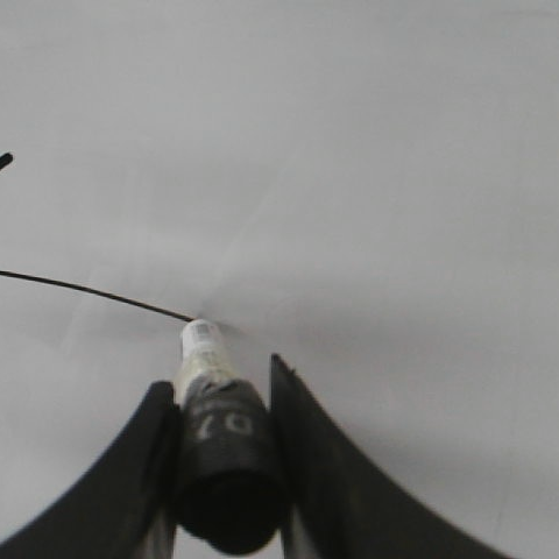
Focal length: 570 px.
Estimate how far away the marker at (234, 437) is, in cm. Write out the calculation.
True size ≈ 1.7 cm
Edge pixels: (181, 437), (273, 437)
Apparent size = 273 - 181 = 92 px
Depth = focal length * true size / apparent size = 570 * 1.7 / 92 = 10.5 cm
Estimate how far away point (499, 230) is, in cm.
24.3
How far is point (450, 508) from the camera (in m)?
0.261
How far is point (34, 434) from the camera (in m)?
0.307
